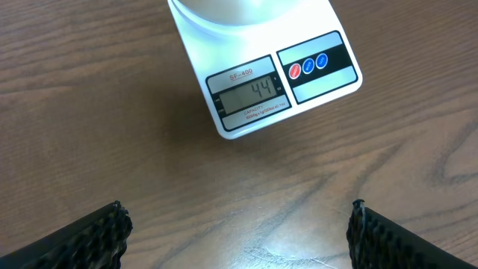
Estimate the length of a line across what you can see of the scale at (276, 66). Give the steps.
Actual size ~ 15.2 cm
Edges: (195, 72), (336, 17)
Size in the image = sqrt((336 - 195)**2 + (72 - 17)**2) = 151 px
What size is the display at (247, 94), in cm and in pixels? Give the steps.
Actual size ~ 5.0 cm
Edges: (223, 104), (272, 85)
Size in the image = sqrt((272 - 223)**2 + (104 - 85)**2) = 53 px
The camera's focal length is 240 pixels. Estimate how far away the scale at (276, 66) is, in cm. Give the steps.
Depth = focal length * actual size / size in the image = 240 * 15.2 / 151 = 24.2 cm
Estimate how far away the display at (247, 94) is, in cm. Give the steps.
Depth = focal length * actual size / size in the image = 240 * 5.0 / 53 = 22.6 cm
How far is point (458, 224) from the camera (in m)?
0.229
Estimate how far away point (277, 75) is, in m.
0.231
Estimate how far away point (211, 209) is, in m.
0.222
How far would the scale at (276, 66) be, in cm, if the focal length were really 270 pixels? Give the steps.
Depth = focal length * actual size / size in the image = 270 * 15.2 / 151 = 27.2 cm
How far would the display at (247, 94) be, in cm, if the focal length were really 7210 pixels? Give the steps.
Depth = focal length * actual size / size in the image = 7210 * 5.0 / 53 = 680.2 cm
